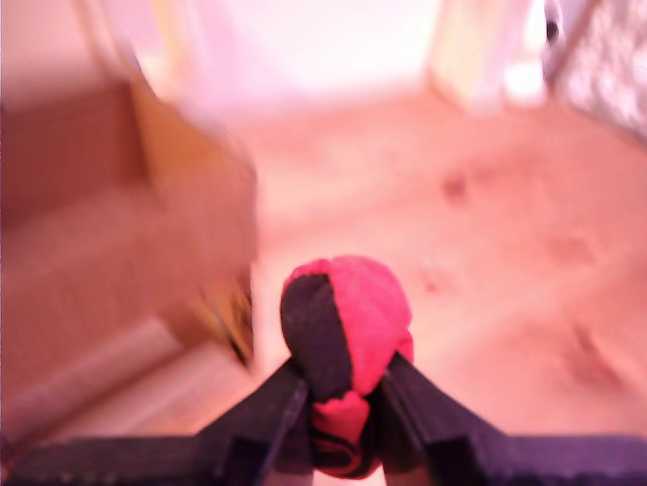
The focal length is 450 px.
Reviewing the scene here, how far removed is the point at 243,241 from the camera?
8.76 inches

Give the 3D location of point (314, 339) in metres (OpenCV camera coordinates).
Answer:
(-0.002, 0.020, 0.097)

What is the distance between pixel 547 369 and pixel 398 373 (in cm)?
30.0

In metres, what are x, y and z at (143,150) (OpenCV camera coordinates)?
(-0.110, -0.058, 0.275)

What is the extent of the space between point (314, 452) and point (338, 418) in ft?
0.05

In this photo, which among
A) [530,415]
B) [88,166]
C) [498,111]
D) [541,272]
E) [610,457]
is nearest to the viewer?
[610,457]

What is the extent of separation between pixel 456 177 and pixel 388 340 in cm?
46.6

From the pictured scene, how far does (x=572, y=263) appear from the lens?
444mm

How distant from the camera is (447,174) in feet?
1.76

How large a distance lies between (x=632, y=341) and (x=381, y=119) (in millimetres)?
391

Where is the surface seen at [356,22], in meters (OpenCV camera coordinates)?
(0.035, -0.260, 0.532)

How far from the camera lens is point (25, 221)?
0.26 meters

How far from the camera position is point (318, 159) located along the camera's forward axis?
0.54 m

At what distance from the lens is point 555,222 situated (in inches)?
19.28

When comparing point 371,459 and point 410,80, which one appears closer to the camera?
point 371,459

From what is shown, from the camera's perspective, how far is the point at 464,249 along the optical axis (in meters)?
0.45

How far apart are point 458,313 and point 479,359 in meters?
0.05

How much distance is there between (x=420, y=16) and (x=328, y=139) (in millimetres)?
187

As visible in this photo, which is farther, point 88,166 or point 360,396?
point 88,166

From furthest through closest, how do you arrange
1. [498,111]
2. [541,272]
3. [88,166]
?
[498,111]
[541,272]
[88,166]

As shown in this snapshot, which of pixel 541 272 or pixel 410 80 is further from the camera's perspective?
pixel 410 80

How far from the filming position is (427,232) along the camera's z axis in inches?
18.07

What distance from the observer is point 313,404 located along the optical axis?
100mm
